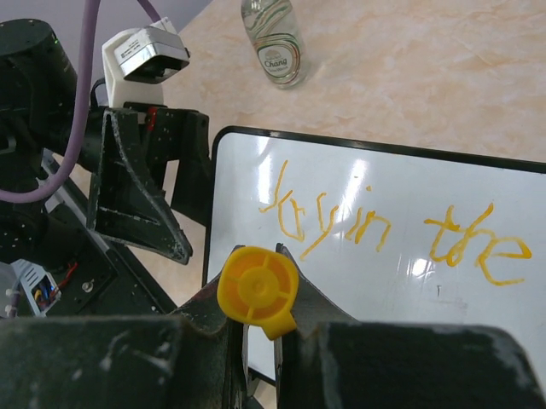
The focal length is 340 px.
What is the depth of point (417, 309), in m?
0.21
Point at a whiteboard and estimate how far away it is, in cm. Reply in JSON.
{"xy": [408, 273], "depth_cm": 21.6}
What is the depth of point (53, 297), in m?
0.44
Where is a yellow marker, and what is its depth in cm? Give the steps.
Pixel: (258, 283)
Opposite edges: (256, 325), (259, 248)
Apparent span = √((259 - 256)² + (325 - 248)²) = 77 px
Actual span ≈ 1.7 cm
Distance from the camera = focal length × actual span / apparent span = 340 × 1.7 / 77 = 7.5 cm
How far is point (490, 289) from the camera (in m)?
0.19
